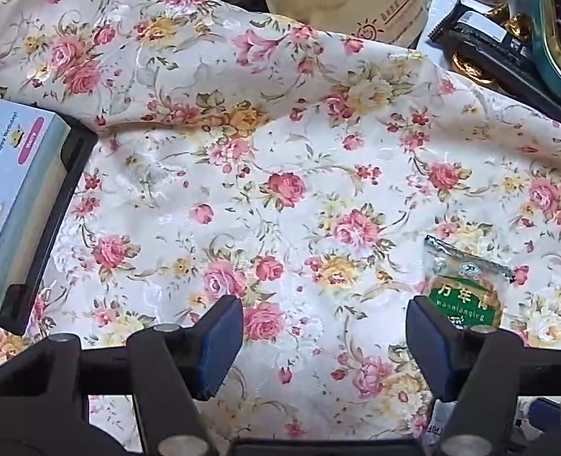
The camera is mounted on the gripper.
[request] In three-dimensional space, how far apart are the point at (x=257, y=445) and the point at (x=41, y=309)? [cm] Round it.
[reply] 27 cm
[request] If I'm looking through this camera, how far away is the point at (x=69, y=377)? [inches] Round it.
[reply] 3 in
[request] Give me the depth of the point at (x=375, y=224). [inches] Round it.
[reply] 12 in
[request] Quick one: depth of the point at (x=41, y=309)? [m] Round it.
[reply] 0.28 m
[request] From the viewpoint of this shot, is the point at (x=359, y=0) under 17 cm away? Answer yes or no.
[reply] no
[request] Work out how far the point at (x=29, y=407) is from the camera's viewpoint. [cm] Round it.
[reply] 7 cm
